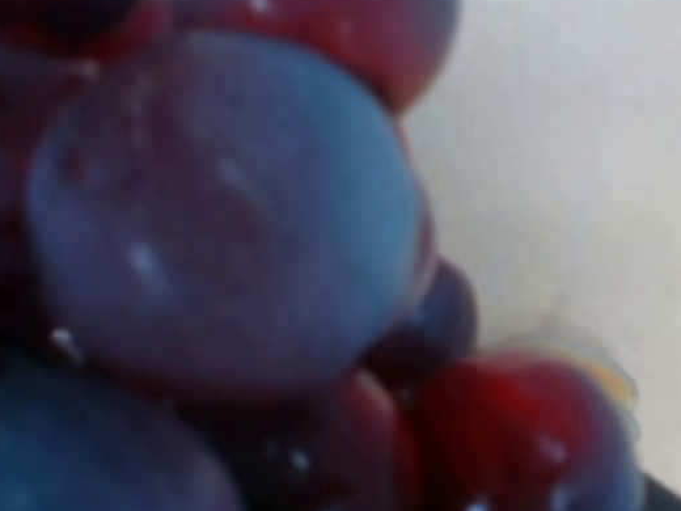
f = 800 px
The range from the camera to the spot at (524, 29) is 0.27 m.
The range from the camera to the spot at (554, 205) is 0.25 m.
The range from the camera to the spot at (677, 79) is 0.26 m.
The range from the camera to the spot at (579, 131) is 0.26 m.
